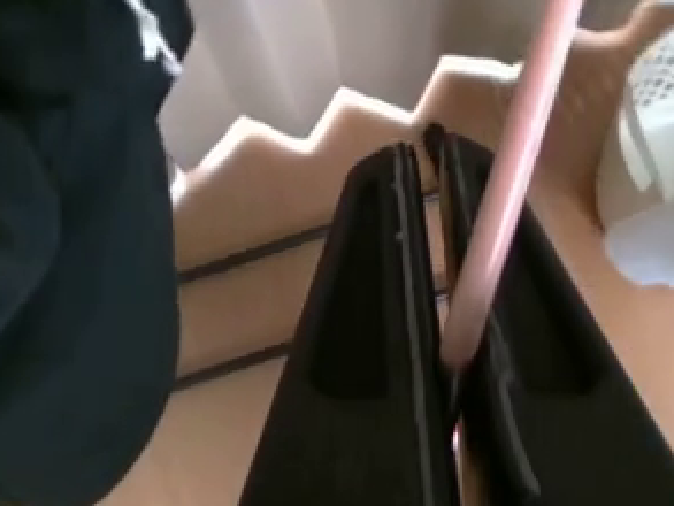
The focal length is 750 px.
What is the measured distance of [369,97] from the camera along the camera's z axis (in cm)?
128.9

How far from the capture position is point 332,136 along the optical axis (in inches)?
51.46

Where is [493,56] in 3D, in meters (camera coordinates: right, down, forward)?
(0.268, -0.340, 1.259)

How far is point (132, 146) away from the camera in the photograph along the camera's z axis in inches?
18.48

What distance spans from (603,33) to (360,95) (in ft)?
1.476

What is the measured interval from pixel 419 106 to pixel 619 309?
474 mm

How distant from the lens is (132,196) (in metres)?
0.473

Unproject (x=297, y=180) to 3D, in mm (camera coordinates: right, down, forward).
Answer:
(-68, -127, 1294)

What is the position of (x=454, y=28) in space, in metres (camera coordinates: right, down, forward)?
(0.188, -0.361, 1.174)

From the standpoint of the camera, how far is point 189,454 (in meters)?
1.177

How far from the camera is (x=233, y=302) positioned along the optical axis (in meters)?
1.246

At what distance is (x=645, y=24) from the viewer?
50.86 inches

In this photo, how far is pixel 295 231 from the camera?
4.166 feet

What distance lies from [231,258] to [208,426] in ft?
0.888

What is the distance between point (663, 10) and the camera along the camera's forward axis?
128.2 cm

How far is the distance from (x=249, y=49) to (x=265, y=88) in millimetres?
129
